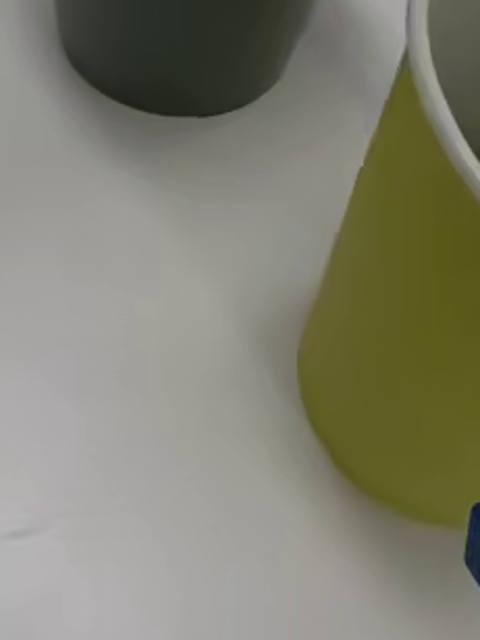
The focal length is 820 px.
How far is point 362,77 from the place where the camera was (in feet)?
1.79

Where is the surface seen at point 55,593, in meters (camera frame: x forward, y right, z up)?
(0.357, -0.082, -0.121)

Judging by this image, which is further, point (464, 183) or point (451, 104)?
point (451, 104)

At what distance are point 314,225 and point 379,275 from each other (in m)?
0.19

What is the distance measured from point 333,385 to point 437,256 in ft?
0.45

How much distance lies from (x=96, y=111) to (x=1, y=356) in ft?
0.57

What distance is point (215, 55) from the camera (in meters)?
0.45

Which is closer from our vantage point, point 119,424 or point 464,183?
point 464,183

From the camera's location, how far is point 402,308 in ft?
0.95

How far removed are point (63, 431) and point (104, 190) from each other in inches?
5.88

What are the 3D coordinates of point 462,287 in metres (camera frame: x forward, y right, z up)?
(0.249, 0.065, 0.010)

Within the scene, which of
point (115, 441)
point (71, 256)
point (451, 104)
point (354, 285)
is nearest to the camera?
point (354, 285)

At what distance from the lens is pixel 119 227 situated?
0.46 m

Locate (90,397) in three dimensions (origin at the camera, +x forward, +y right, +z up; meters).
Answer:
(0.407, -0.075, -0.039)

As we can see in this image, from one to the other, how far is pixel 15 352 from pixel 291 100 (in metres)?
0.25

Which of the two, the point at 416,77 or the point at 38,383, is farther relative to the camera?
the point at 38,383

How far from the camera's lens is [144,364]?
1.385 ft

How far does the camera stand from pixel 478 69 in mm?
355

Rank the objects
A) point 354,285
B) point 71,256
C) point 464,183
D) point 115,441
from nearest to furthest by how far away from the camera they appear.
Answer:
1. point 464,183
2. point 354,285
3. point 115,441
4. point 71,256

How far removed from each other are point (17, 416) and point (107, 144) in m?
0.18

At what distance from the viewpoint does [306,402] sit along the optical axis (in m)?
0.43

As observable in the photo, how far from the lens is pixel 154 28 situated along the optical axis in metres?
0.43

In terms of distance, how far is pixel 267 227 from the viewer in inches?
18.88
